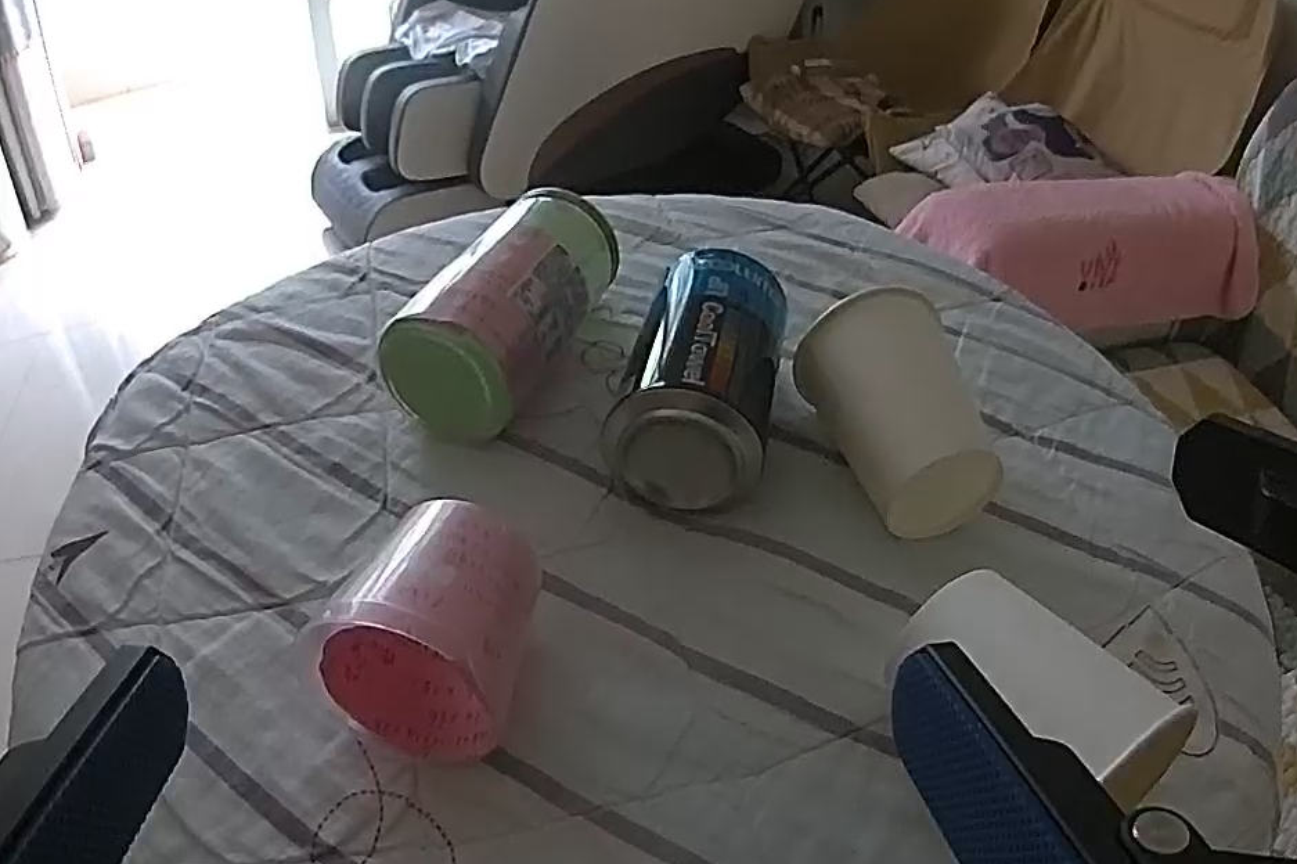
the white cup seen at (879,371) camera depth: 317 mm
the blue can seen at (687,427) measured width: 59 mm
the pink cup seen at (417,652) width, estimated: 80 mm
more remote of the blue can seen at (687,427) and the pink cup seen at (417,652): the blue can
